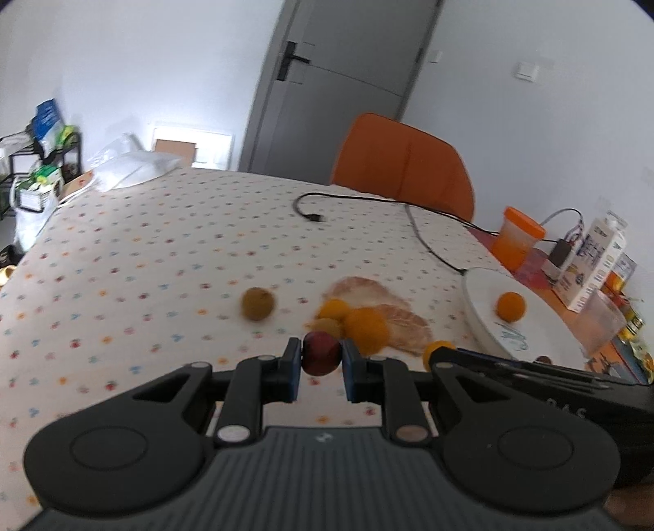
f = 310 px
Estimate the camera's range to pixel x=106, y=79.
=> approximately 106 cm
Guess how far pixel x=556, y=449 is from the lens.
=> approximately 4 cm
how far is it pixel x=106, y=79 to pixel x=465, y=35
=> approximately 193 cm
Along the viewing direction, how far away is pixel x=527, y=213?
=> approximately 91 cm
From where the camera sits, does pixel x=244, y=149 lie nearer than pixel x=511, y=196? (yes/no)
=> no
What is the distance between the camera and pixel x=178, y=217?
=> approximately 32 cm
What distance is pixel x=465, y=35 from the camera at?
=> approximately 110 cm
Measure how far pixel x=511, y=196 and pixel x=556, y=449 are from each other.
=> approximately 119 cm
